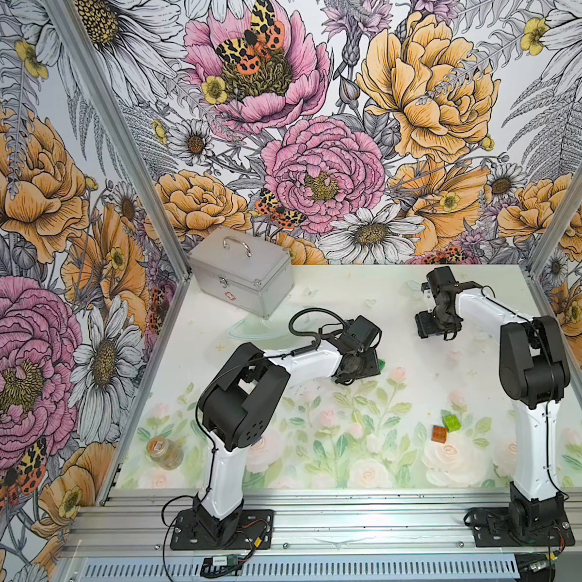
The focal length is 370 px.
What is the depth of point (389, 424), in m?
0.905
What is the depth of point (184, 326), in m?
1.103
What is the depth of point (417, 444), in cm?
87.3
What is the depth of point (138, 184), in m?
0.994
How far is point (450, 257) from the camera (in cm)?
126.3
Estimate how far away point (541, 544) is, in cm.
72.0
